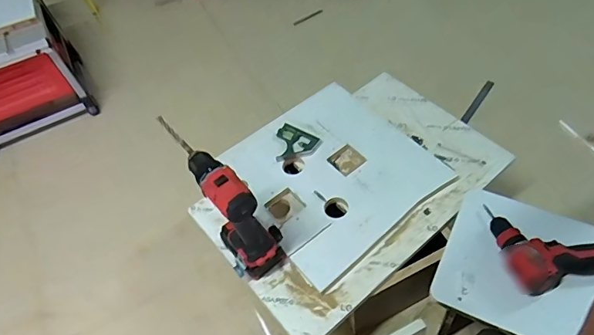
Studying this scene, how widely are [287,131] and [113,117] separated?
2.488 feet

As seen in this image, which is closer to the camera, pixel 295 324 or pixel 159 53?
pixel 295 324

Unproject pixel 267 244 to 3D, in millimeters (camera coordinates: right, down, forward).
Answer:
(-50, 137, 783)

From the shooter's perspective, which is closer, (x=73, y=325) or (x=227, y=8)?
(x=73, y=325)

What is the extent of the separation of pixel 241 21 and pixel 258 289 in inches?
50.51

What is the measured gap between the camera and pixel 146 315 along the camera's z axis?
1.100 meters

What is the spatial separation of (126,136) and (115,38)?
18.17 inches

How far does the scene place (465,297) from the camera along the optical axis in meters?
0.732

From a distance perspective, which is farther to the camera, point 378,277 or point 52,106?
point 52,106

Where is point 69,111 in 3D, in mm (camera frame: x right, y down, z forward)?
(-712, -174, 1460)

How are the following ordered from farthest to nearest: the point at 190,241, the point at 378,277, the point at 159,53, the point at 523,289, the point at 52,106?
1. the point at 159,53
2. the point at 52,106
3. the point at 190,241
4. the point at 378,277
5. the point at 523,289

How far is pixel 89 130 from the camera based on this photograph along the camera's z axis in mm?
1477

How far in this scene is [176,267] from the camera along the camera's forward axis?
1.178 m

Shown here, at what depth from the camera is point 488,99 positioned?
1.949 metres

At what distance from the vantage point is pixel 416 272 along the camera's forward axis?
0.836 metres

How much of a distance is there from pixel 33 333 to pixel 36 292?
0.101 metres

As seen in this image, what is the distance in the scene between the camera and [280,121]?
105.8cm

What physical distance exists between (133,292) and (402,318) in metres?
0.668

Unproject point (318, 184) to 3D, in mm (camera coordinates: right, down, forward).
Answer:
(48, 36, 927)

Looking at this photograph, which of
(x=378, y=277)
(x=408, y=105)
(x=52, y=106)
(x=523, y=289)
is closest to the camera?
(x=523, y=289)

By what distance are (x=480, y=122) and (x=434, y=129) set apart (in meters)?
1.236

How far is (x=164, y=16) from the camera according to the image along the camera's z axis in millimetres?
1757

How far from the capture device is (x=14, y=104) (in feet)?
4.378
